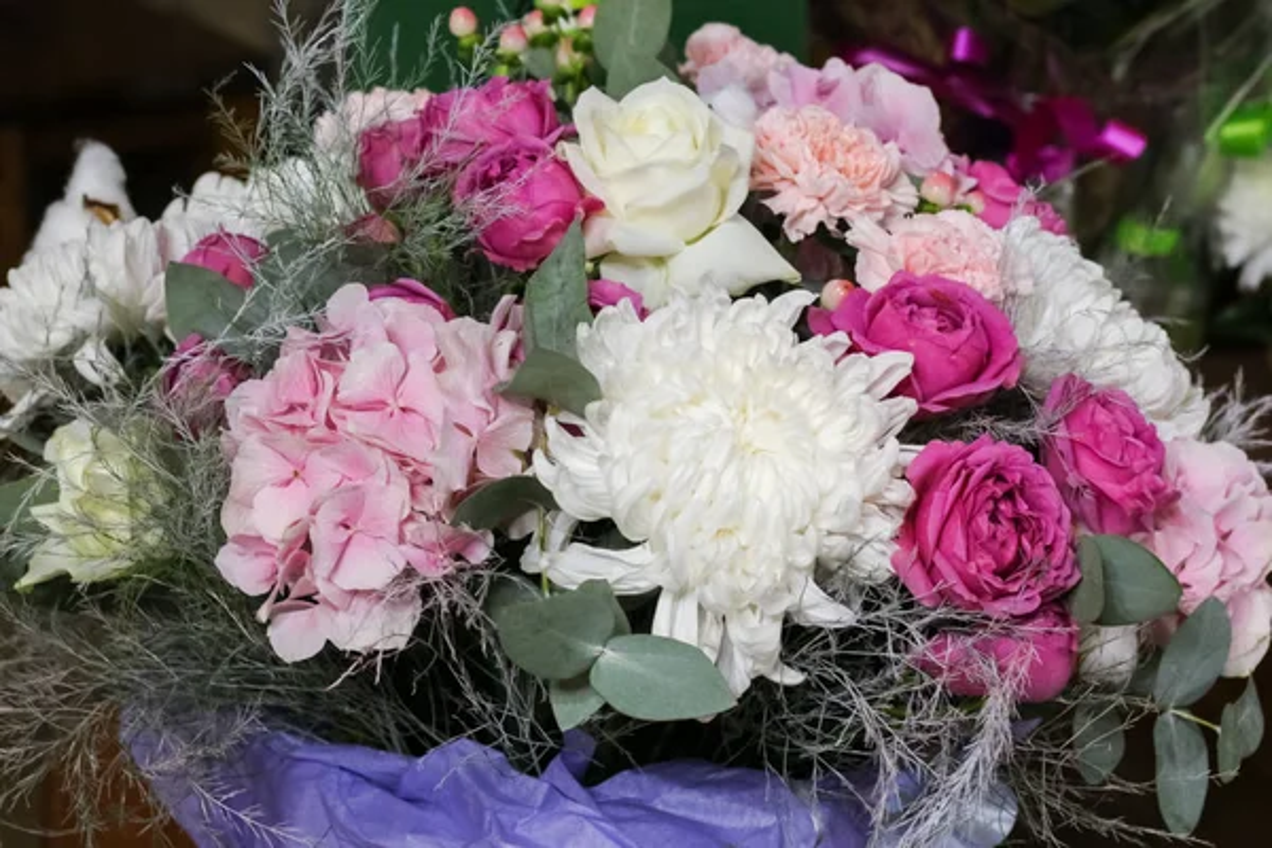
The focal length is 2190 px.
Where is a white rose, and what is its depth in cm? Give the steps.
Pixel: (668, 193)
Endpoints: (596, 90), (734, 293)
Apparent span = sqrt((734 - 596)^2 + (293 - 90)^2) = 245 px
True span ≈ 9.2 cm
Distance from the camera = focal length * true span / apparent span = 2190 * 9.2 / 245 = 82.2 cm
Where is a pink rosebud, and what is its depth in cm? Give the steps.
Pixel: (984, 531)
Endpoints: (914, 458), (1052, 601)
Apparent span = sqrt((1052 - 914)^2 + (601 - 458)^2) = 199 px
True span ≈ 6.9 cm
Distance from the camera = focal length * true span / apparent span = 2190 * 6.9 / 199 = 75.9 cm
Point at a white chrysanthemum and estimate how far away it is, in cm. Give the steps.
Pixel: (728, 471)
Endpoints: (605, 310), (846, 624)
Apparent span = sqrt((846 - 605)^2 + (624 - 310)^2) = 396 px
True span ≈ 13.5 cm
Distance from the camera = focal length * true span / apparent span = 2190 * 13.5 / 396 = 74.7 cm
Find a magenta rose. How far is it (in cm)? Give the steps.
Pixel: (933, 338)
Endpoints: (813, 310), (1018, 374)
Apparent span = sqrt((1018 - 813)^2 + (374 - 310)^2) = 215 px
True span ≈ 7.8 cm
Distance from the camera = focal length * true span / apparent span = 2190 * 7.8 / 215 = 79.5 cm
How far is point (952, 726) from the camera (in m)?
0.790
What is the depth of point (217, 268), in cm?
86.7
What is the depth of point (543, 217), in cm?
80.6
